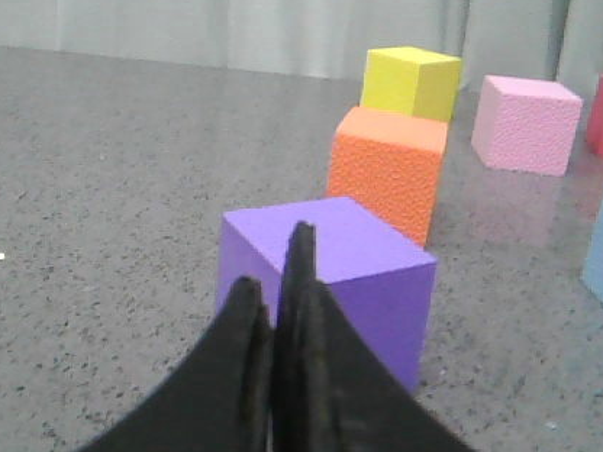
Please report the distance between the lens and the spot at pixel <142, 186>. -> 43.9 cm.
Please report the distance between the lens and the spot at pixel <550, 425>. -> 27.8 cm.
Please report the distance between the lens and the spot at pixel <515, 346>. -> 32.4 cm.
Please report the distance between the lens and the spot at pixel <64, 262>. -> 34.4 cm.
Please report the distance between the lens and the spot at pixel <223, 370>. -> 9.0 cm.
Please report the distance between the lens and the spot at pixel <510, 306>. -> 35.6 cm.
